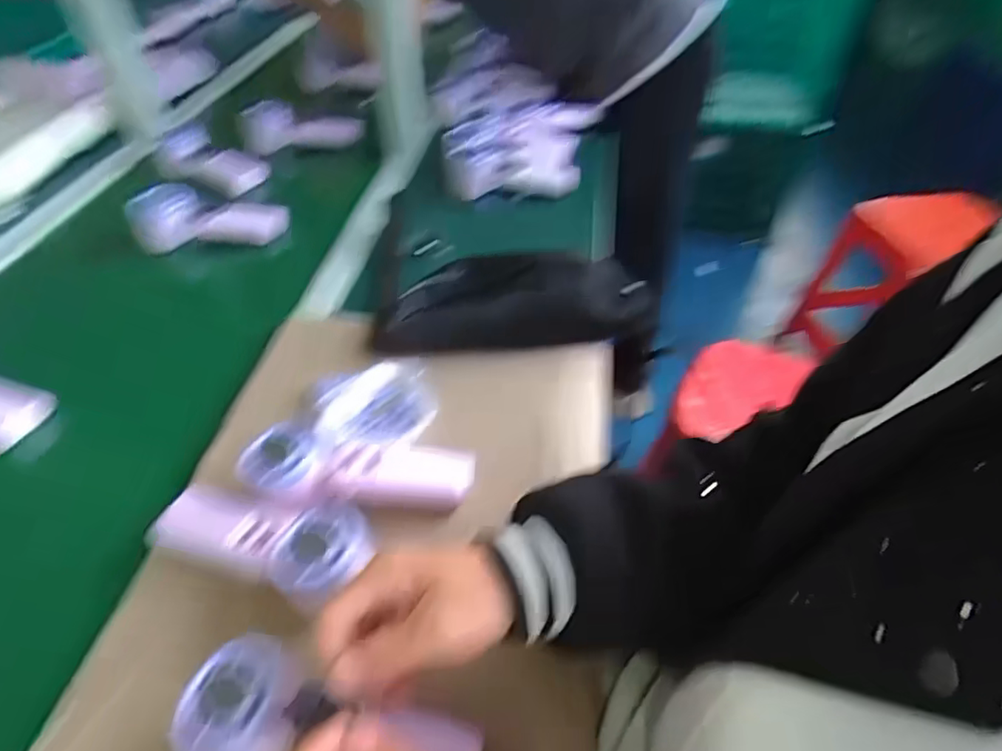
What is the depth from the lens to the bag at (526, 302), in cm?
62.9
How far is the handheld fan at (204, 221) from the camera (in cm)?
73.9
